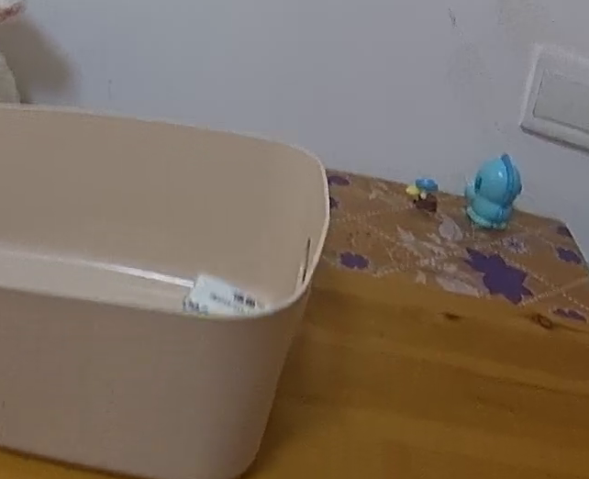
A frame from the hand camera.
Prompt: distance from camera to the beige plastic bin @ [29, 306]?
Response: 25.4 cm

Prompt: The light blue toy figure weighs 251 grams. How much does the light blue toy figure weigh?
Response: The light blue toy figure weighs 251 grams.

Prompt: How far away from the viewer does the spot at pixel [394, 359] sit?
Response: 45.2 cm

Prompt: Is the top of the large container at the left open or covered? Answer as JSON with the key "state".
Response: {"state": "open"}

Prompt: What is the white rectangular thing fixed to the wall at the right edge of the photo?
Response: It looks like a white wall switch plate.

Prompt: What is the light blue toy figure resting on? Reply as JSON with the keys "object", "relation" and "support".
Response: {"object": "light blue toy figure", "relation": "on", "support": "floral-patterned part of the tabletop"}

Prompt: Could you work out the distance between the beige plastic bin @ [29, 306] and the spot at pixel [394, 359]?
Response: 26.7 cm

